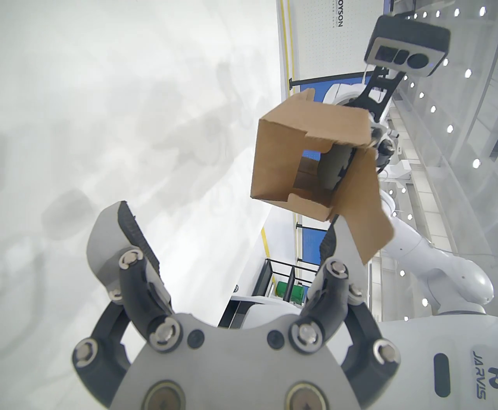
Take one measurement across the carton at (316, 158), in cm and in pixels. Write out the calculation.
True size ≈ 10.1 cm
Endpoints: (258, 124), (380, 196)
Size in pixels = √((380 − 258)² + (196 − 124)²) = 142 px
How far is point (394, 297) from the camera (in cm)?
407.8
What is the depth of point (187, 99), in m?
0.215
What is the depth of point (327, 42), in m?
2.107
